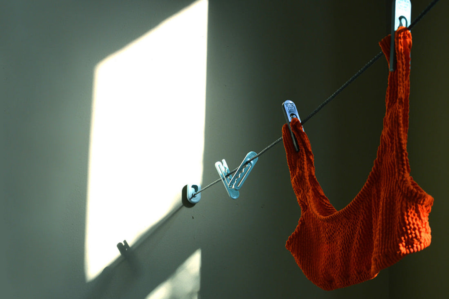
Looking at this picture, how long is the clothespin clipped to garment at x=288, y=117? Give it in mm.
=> Approximately 72 mm
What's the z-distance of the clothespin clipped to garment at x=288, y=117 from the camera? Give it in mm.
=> Approximately 796 mm
